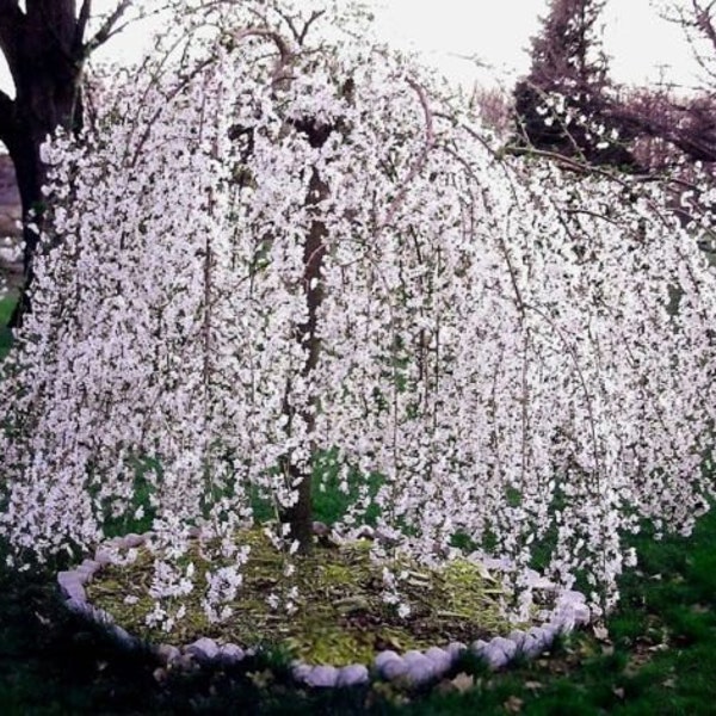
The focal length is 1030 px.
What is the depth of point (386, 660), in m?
3.803
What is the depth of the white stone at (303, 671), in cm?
372.5
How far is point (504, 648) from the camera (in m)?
4.039
